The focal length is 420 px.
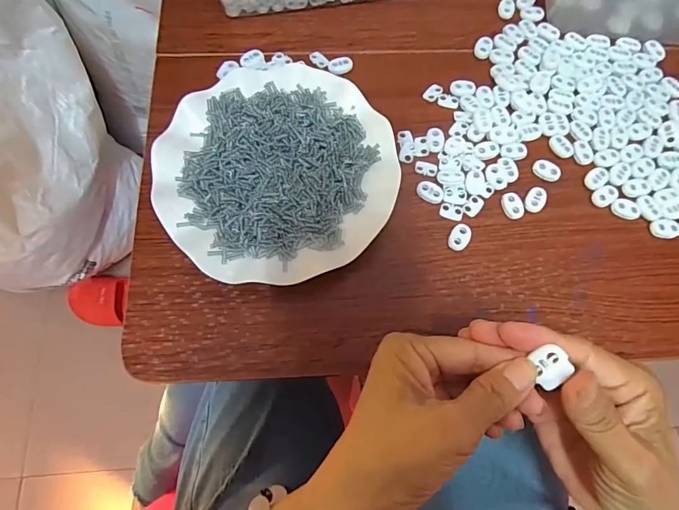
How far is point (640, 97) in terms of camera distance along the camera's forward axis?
37.7 cm

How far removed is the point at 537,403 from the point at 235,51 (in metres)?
0.37

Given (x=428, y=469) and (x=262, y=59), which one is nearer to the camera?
(x=428, y=469)

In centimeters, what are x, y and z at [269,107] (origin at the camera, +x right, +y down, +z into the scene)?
(-5.8, -12.2, 34.6)

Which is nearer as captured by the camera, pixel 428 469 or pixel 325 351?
pixel 428 469

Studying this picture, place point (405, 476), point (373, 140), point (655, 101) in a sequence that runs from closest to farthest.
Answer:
point (405, 476) < point (373, 140) < point (655, 101)

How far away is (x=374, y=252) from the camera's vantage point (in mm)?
326

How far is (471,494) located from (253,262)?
29.3 centimetres

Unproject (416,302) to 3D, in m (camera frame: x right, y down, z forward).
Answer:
(0.059, 0.036, 0.319)

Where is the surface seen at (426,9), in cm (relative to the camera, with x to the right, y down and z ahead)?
(8.6, -24.2, 41.4)

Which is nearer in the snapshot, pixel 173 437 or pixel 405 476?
pixel 405 476

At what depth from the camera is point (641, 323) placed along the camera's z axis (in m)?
0.32

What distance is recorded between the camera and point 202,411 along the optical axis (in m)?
0.43

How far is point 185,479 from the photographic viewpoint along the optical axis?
0.42m

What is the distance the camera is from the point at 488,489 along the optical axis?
0.38 m

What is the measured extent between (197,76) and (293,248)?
0.19 m

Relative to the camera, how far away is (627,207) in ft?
1.12

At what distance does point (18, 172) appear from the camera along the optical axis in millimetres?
565

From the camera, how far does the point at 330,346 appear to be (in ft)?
1.00

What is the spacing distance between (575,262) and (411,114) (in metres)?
0.18

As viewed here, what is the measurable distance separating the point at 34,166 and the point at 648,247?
73.6cm

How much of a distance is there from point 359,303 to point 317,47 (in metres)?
0.25

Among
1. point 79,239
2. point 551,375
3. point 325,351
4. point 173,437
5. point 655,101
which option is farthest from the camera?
point 79,239
